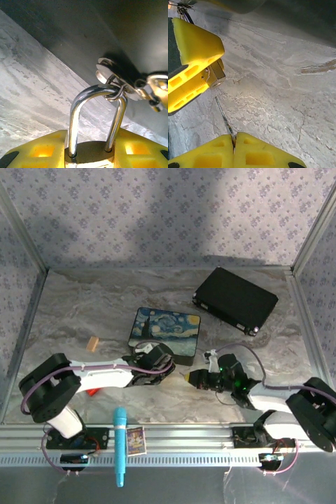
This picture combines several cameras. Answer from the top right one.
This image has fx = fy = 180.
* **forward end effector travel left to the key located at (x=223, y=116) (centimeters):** 7.3
